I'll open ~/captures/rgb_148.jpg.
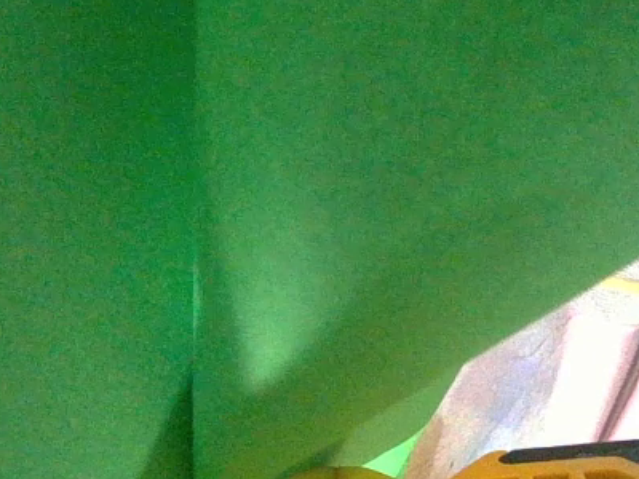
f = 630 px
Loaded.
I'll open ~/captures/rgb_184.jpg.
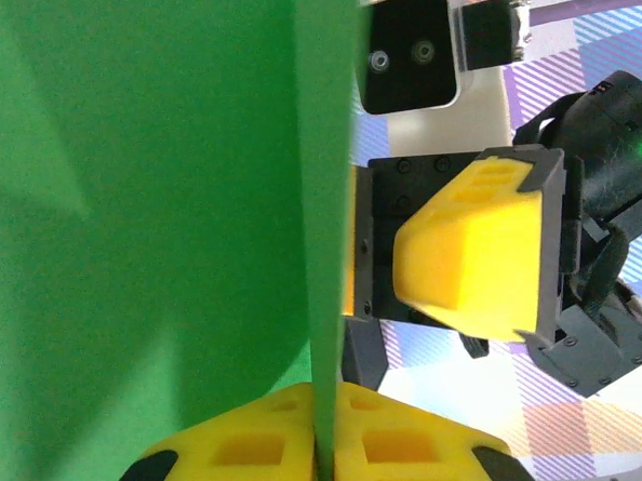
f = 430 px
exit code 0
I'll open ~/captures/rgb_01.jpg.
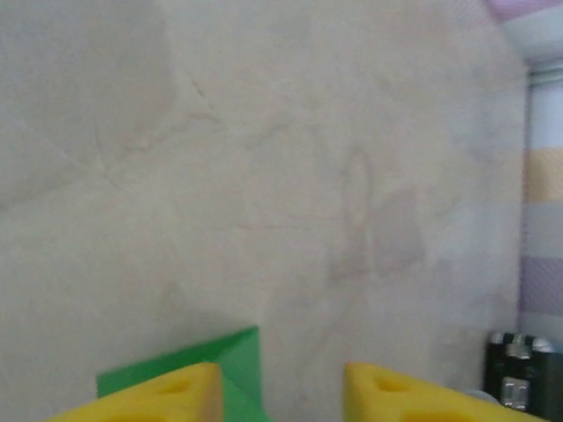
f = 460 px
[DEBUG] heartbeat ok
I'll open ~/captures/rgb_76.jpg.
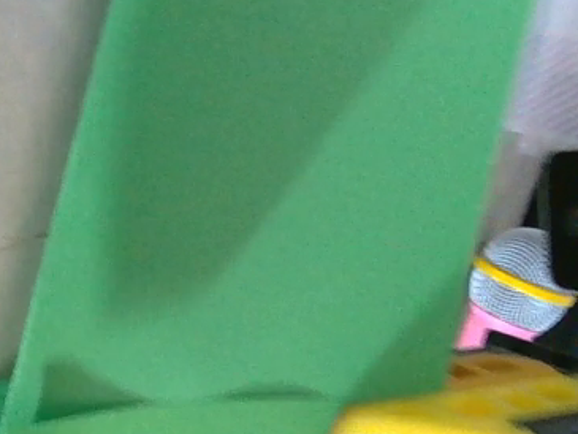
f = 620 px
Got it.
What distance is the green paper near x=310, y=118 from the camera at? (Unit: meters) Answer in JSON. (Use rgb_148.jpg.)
{"value_m": 0.059}
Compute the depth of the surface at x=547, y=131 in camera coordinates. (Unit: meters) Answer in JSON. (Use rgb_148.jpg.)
{"value_m": 0.069}
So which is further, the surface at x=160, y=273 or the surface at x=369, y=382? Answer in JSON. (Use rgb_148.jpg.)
{"value": "surface at x=369, y=382"}
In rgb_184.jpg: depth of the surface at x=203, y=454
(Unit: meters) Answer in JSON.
{"value_m": 0.063}
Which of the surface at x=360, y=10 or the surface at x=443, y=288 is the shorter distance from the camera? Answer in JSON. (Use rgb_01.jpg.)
{"value": "surface at x=360, y=10"}
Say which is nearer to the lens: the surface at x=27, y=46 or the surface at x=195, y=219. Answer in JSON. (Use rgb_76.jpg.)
{"value": "surface at x=27, y=46"}
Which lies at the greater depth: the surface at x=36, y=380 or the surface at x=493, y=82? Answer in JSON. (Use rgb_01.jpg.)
{"value": "surface at x=493, y=82"}
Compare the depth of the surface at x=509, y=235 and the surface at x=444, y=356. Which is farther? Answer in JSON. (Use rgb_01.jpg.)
{"value": "surface at x=509, y=235"}
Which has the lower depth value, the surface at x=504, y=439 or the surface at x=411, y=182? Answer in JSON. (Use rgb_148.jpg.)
{"value": "surface at x=411, y=182"}
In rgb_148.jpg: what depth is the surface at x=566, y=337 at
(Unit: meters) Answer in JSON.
{"value_m": 0.195}
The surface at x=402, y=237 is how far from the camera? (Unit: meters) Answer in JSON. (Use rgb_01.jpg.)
{"value_m": 0.390}
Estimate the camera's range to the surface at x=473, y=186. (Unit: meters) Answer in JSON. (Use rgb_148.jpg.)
{"value_m": 0.069}
